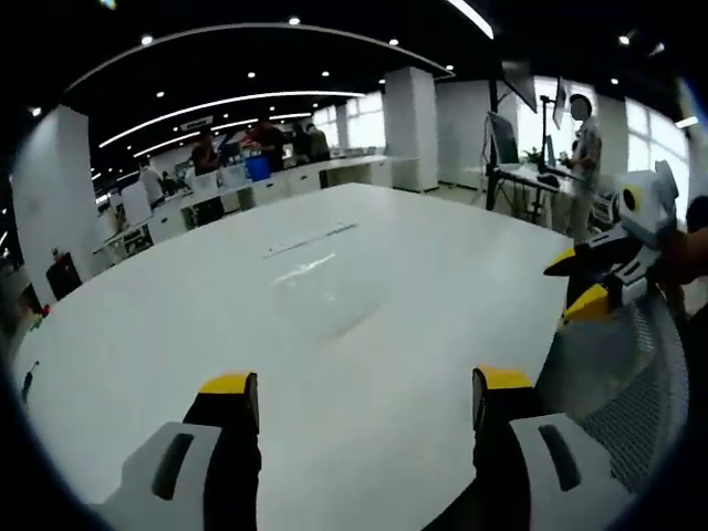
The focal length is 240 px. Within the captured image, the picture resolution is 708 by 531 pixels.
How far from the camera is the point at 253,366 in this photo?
0.268 metres

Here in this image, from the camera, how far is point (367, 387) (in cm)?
24.1

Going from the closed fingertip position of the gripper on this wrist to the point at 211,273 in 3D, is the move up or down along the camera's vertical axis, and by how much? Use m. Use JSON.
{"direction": "up", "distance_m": 0.032}

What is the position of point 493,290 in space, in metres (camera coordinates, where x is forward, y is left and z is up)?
(0.371, -0.239, -0.043)

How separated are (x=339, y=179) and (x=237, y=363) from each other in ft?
11.449

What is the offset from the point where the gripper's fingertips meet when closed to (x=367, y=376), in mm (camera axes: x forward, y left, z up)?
(130, -11, -79)

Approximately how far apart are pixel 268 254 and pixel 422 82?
4873mm

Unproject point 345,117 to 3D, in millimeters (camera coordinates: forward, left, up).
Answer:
(5631, 413, 4158)

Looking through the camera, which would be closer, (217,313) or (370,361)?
(370,361)

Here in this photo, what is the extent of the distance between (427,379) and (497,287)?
0.241 metres

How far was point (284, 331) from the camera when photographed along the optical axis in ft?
1.074

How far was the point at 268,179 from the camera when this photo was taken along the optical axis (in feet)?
7.408

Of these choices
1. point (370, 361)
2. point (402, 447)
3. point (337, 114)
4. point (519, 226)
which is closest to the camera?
point (402, 447)

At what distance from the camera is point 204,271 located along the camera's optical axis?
513 millimetres

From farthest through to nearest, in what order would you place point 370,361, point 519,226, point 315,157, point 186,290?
point 315,157 → point 519,226 → point 186,290 → point 370,361

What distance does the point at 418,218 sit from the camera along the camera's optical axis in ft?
2.353

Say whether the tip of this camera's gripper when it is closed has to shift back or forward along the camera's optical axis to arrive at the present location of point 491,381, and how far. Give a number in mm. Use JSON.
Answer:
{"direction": "back", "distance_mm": 40}

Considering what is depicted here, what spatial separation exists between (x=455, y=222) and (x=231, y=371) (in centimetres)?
67.7

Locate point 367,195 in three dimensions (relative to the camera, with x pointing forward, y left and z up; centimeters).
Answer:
(104.4, -3.4, 32.6)

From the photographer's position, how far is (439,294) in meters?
0.379

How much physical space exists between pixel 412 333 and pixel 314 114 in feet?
23.908

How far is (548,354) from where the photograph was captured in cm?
23.1

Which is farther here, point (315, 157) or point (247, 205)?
point (315, 157)

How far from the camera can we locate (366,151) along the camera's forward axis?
15.200ft

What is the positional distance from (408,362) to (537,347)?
0.625 ft

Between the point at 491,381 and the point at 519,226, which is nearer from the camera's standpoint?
the point at 491,381

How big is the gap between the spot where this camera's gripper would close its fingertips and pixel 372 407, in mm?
137
